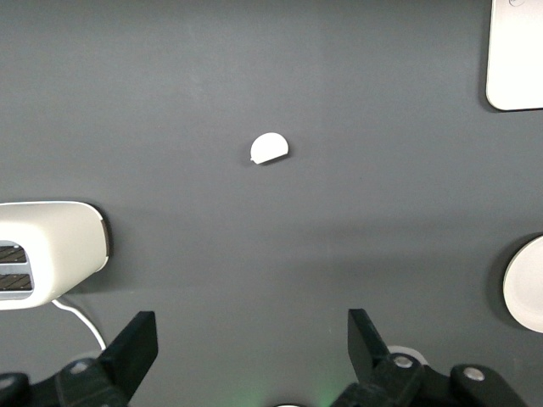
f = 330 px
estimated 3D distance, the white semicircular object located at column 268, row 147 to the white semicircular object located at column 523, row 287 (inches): 20.7
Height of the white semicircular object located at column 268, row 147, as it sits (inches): 0.6
